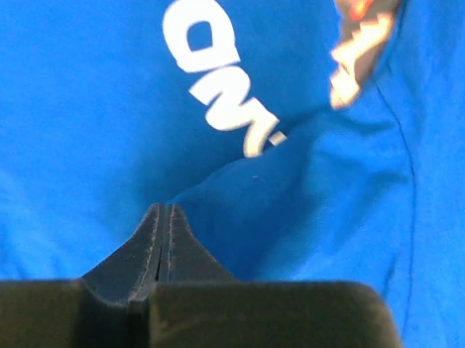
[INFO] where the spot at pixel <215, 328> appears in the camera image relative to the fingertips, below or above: below
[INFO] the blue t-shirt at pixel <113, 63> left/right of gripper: left
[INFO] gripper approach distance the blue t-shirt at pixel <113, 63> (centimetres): 7.0
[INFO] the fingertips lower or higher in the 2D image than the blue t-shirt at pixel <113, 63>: lower
